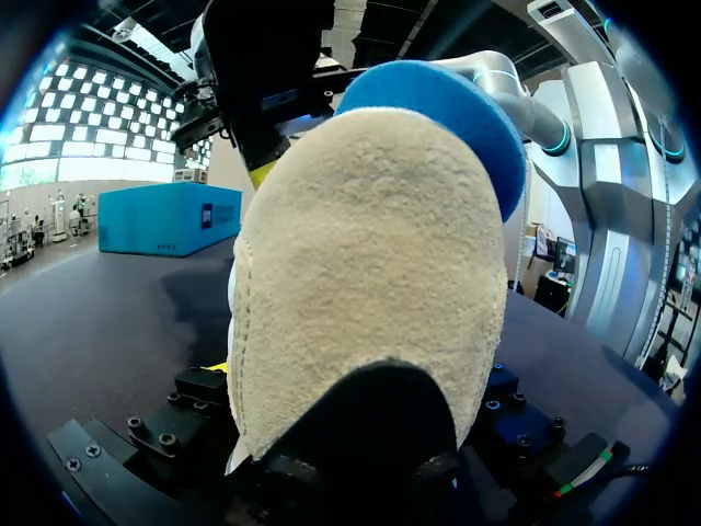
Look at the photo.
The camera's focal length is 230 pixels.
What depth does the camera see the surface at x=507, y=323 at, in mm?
Around 233 mm

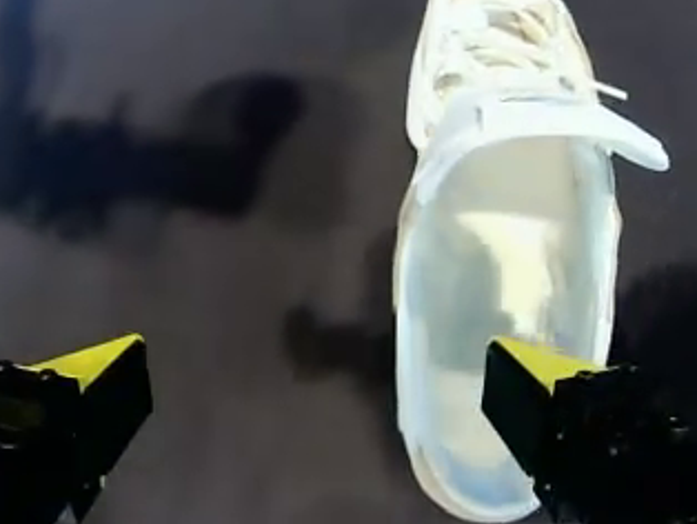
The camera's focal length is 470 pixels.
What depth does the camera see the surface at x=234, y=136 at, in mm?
Around 304 mm

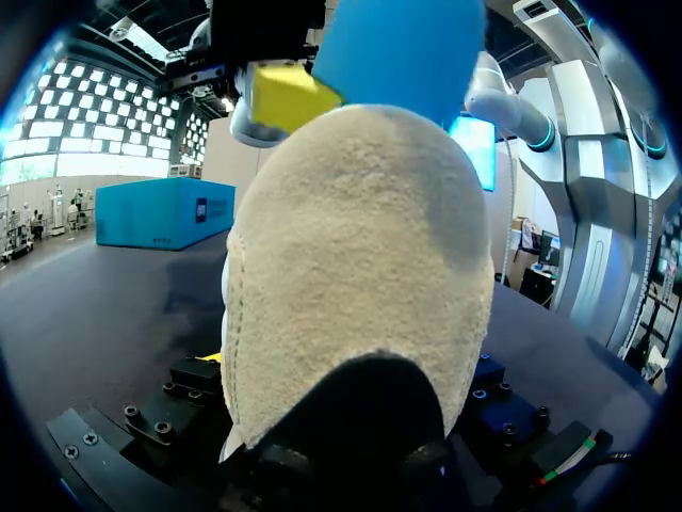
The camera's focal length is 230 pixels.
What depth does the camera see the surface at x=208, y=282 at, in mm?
Around 246 mm

